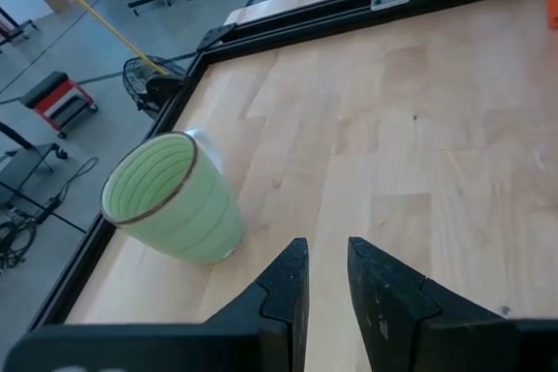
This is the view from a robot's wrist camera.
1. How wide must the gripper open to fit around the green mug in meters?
0.089 metres
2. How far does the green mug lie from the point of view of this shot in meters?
0.227 metres
